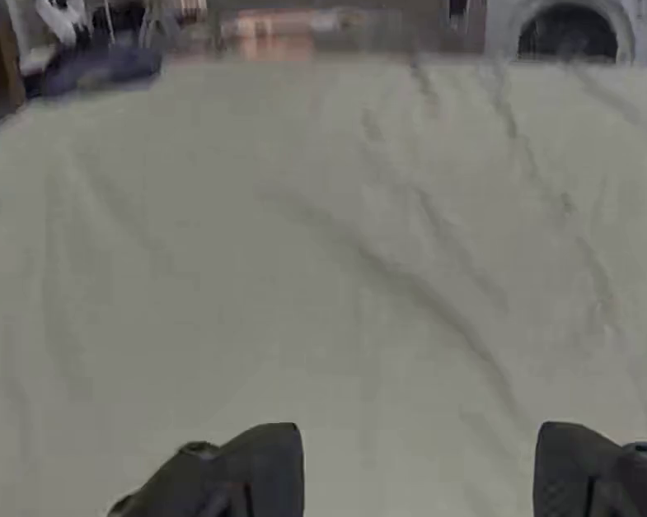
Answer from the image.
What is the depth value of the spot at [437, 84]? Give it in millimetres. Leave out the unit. 752
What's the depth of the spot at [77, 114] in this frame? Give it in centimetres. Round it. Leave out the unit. 77
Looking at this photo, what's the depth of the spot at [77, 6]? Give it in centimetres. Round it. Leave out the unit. 313
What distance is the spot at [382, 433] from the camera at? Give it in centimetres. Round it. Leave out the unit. 28
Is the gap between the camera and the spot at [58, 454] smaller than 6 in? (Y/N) N
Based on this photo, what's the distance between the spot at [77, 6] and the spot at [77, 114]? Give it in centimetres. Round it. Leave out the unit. 332
